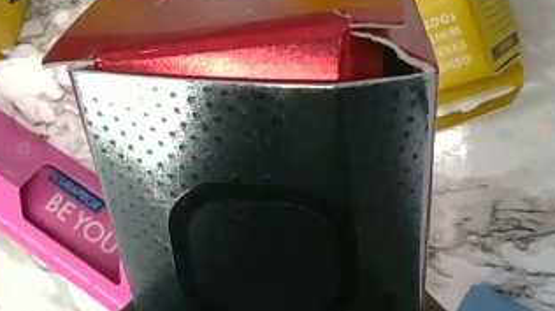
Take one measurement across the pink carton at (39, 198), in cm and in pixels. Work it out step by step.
Real size ≈ 4.8 cm
Edges: (12, 238), (69, 158)
Size in pixels = √((69 - 12)² + (238 - 158)²) = 98 px
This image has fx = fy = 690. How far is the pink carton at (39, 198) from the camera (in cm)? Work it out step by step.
Distance from the camera = focal length × real size / size in pixels = 690 × 4.8 / 98 = 33.8 cm
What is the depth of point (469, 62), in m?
0.201
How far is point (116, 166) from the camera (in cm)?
9.2
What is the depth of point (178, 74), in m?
0.083
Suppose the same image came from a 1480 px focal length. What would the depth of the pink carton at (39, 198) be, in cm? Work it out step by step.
Distance from the camera = focal length × real size / size in pixels = 1480 × 4.8 / 98 = 72.5 cm
